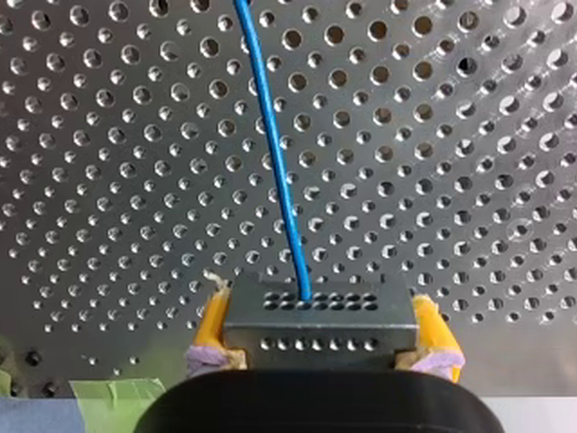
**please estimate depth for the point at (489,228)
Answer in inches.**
11.5 in

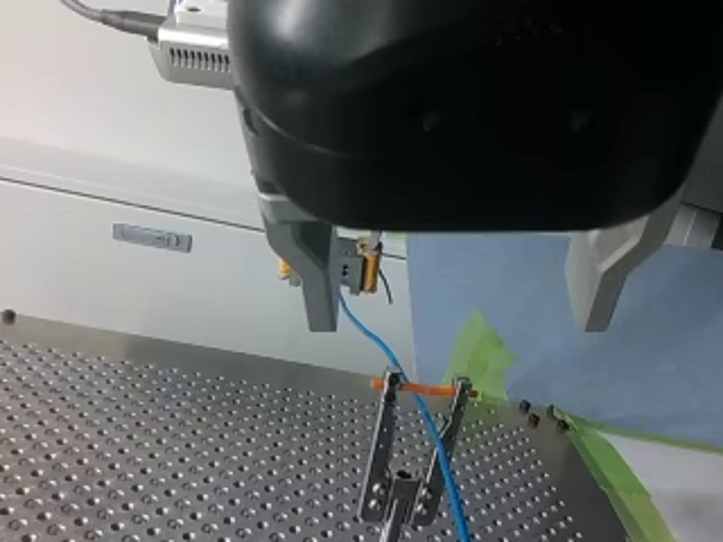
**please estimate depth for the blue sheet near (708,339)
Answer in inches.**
36.8 in

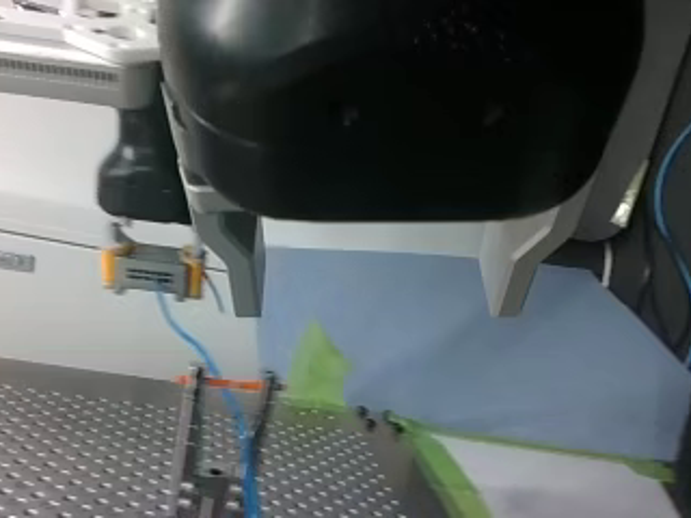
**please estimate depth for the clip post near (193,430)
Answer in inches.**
9.8 in

